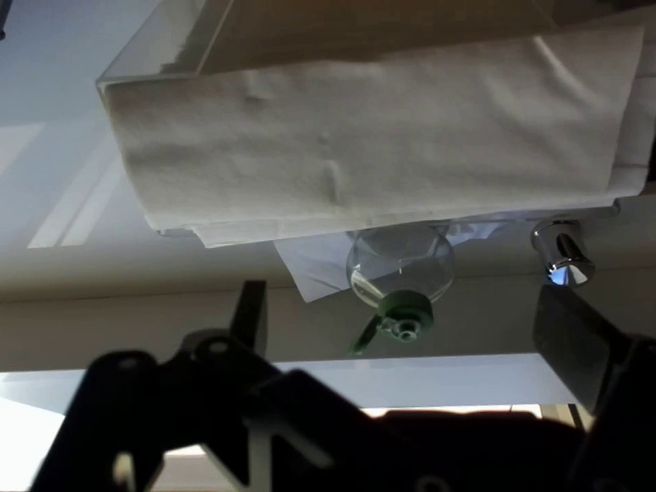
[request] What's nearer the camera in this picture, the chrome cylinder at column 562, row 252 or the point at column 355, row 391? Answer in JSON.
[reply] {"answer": "chrome cylinder at column 562, row 252"}
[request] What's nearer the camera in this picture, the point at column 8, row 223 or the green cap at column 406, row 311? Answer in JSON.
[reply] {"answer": "green cap at column 406, row 311"}
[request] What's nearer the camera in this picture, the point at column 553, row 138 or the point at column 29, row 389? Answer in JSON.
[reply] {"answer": "point at column 553, row 138"}
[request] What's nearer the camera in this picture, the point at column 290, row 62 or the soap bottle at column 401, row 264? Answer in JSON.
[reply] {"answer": "point at column 290, row 62"}
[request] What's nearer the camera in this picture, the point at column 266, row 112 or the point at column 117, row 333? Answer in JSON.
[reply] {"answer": "point at column 266, row 112"}
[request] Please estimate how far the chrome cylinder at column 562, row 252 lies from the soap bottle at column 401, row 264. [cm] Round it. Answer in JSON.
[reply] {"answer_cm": 25}
